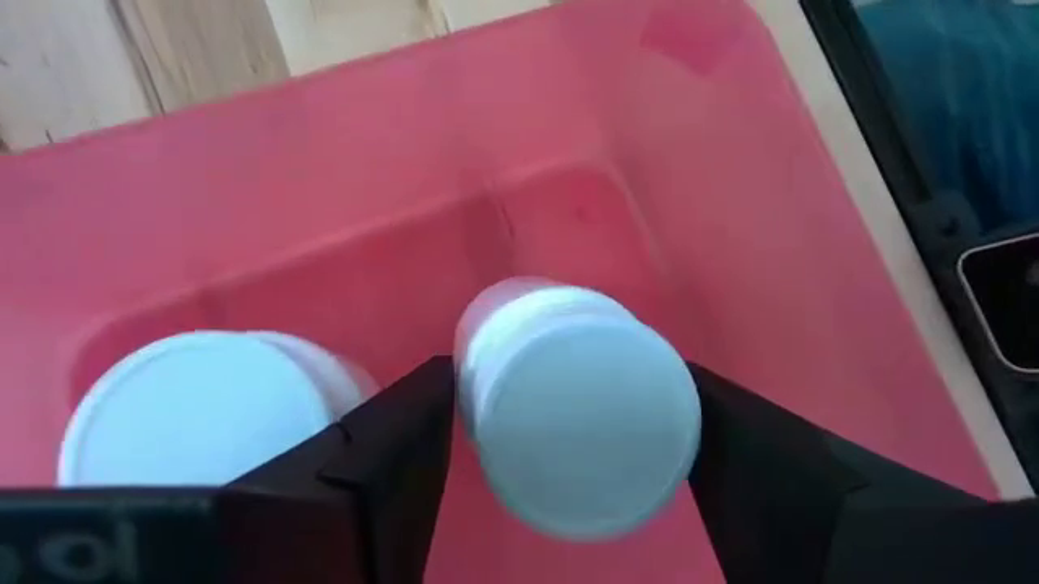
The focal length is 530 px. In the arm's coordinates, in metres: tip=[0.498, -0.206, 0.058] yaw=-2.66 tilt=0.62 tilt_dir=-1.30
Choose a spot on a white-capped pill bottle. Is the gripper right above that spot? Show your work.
White-capped pill bottle: pixel (572, 407)
Spot straight below the gripper: (572, 389)
Error right in the image ≈ -0.006 m
Error up in the image ≈ -0.006 m
Image right, in the arm's axes = (cos(yaw), sin(yaw)) = (cos(-2.66), sin(-2.66)) = (-0.886, -0.463)
Image up, in the arm's axes = (-sin(yaw), cos(yaw)) = (0.463, -0.886)
Move = error right × image right + error up × image up = -0.006 × (-0.886, -0.463) + (-0.006) × (0.463, -0.886) = (0.003, 0.008) m
New position = tip + move = (0.498, -0.206) + (0.003, 0.008) = (0.501, -0.198) m
Distance to move = √(0.003² + 0.008²) = 0.009 m
Lined up (within 0.02 m)? 0.009 < 0.02, so yes
